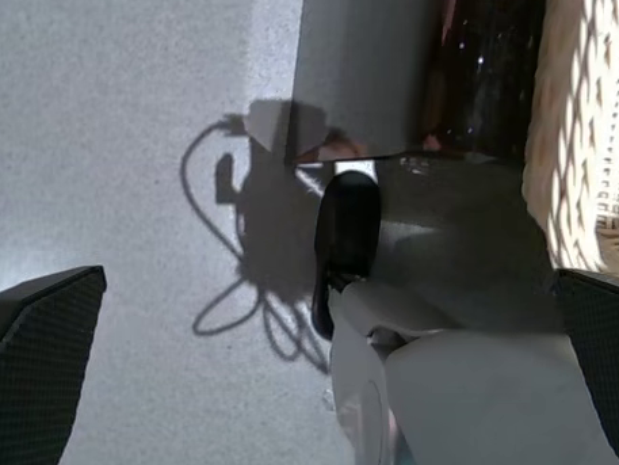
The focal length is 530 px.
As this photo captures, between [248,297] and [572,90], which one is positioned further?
[248,297]

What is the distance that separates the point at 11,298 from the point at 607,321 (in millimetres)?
99

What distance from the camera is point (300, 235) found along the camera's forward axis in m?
0.597

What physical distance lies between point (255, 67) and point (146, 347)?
0.340 m

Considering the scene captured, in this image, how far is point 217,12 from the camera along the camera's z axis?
57.1 centimetres

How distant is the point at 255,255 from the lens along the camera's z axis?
596mm

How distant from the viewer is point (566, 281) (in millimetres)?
107

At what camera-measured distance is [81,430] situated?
0.614 meters

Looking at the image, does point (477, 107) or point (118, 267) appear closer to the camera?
point (477, 107)

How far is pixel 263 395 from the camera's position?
2.024ft

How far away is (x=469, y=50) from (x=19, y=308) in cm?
22.1

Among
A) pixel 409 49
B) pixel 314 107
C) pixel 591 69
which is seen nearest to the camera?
pixel 591 69

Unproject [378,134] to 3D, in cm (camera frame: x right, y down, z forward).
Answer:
(4.1, -5.8, 32.5)

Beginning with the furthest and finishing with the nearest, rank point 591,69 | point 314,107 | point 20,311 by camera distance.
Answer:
point 314,107
point 591,69
point 20,311

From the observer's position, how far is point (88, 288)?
99mm

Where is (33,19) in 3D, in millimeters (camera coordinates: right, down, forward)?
(-308, -238, 569)

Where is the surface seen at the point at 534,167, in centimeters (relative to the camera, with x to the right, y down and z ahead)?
(9.2, -2.7, 22.7)

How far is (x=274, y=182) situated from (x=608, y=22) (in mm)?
413

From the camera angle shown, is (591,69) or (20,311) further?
(591,69)

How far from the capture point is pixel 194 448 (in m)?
0.622

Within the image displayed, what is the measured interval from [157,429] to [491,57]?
55.4 cm

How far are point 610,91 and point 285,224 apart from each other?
413mm

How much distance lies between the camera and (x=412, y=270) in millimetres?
626
